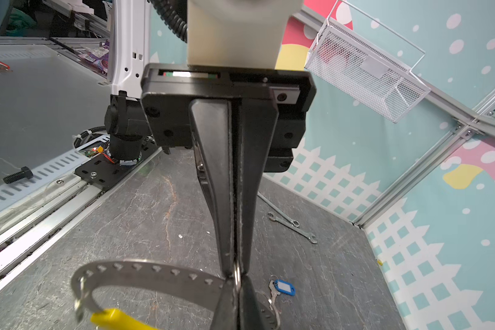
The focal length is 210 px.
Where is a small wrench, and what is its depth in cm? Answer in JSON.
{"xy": [310, 237], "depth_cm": 55.9}
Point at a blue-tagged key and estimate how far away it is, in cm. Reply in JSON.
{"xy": [284, 286], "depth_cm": 40.9}
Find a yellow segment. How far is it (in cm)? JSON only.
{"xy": [459, 178], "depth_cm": 55.3}
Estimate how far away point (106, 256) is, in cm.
31.4
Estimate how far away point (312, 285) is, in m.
0.446
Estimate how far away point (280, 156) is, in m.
0.152
